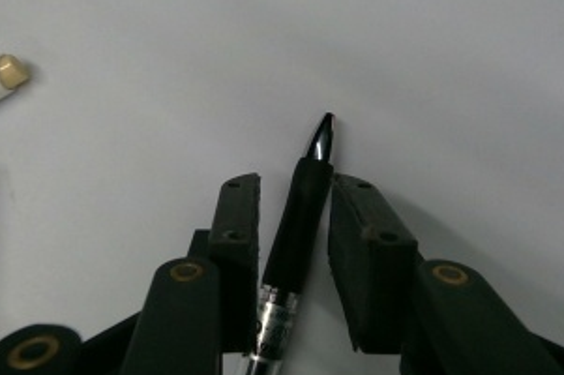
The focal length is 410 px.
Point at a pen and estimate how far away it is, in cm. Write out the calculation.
Position in the image: (280, 284)
Edge pixels: (271, 254), (307, 265)
Size in pixels = sqrt((307 - 271)**2 + (265 - 254)**2) = 38 px
True size ~ 1.1 cm
Distance = focal length * true size / size in pixels = 410 * 1.1 / 38 = 11.9 cm
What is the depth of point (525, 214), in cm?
11.7
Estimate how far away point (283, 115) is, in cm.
13.6
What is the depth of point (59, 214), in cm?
13.9
